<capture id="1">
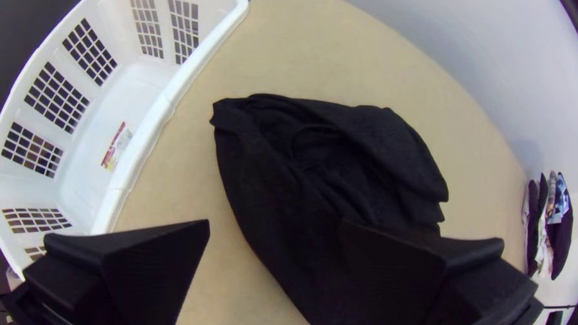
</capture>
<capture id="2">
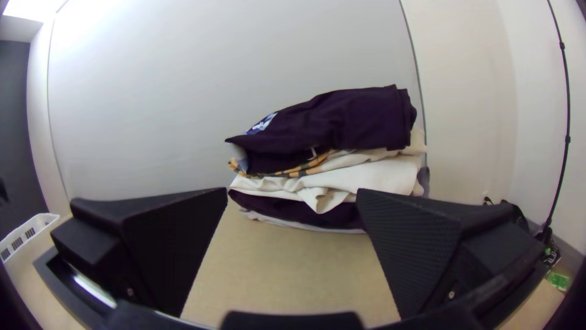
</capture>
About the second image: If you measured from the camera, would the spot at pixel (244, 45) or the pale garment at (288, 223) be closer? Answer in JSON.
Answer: {"answer": "pale garment at (288, 223)"}
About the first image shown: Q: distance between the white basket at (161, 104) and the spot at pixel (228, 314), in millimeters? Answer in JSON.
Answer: {"answer_mm": 230}
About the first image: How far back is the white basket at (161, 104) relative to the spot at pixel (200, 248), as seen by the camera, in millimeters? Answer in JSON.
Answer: {"answer_mm": 110}
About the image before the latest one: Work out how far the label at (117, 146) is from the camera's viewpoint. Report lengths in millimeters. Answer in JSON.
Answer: {"answer_mm": 410}
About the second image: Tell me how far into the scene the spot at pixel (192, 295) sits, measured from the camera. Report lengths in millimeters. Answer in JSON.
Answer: {"answer_mm": 199}
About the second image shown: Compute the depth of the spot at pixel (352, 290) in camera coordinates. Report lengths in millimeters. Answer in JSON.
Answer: {"answer_mm": 189}
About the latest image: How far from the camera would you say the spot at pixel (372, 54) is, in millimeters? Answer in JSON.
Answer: {"answer_mm": 652}
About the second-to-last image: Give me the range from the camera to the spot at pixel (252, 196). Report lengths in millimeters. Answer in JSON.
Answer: {"answer_mm": 173}
